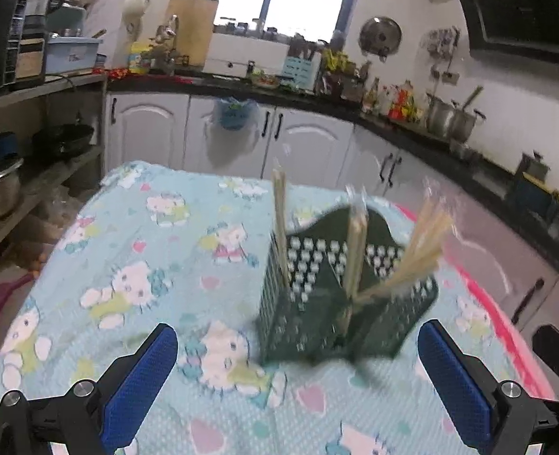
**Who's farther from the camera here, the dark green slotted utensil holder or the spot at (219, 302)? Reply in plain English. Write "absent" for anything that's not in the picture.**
I'd go with the spot at (219, 302).

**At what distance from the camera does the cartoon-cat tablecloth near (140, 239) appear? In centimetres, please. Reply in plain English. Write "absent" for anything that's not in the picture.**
I'd say 42.9 cm.

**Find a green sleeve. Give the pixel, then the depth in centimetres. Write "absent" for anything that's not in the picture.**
absent

